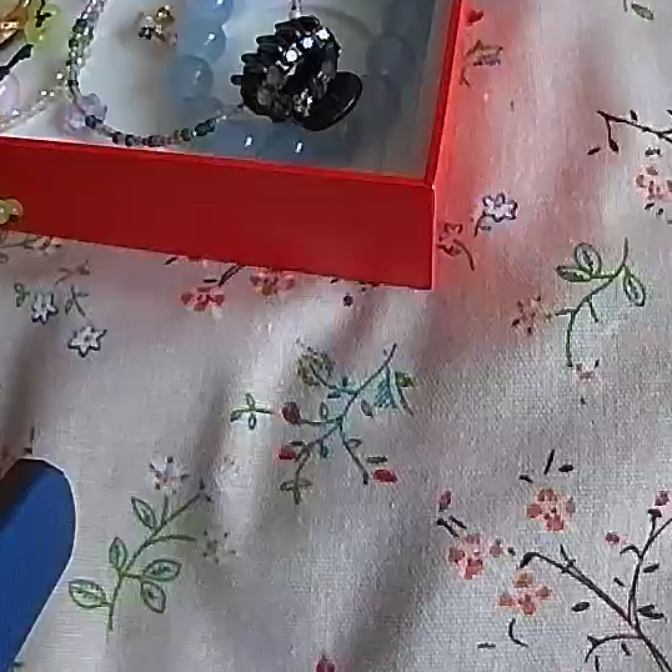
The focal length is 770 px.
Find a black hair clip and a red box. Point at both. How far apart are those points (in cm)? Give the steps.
Black hair clip: at (292, 79), depth ≈ 16.4 cm
Red box: at (181, 202), depth ≈ 16.7 cm
Difference in the image plane ≈ 3.7 cm
Depth difference = 16.7 − 16.4 = 0.3 cm
Straight-line distance = √(difference in the image plane² + depth difference²) = √(3.7² + 0.3²) = 3.7 cm
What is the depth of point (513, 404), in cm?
17.5
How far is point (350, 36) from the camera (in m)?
0.179
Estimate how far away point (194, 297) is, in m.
0.192
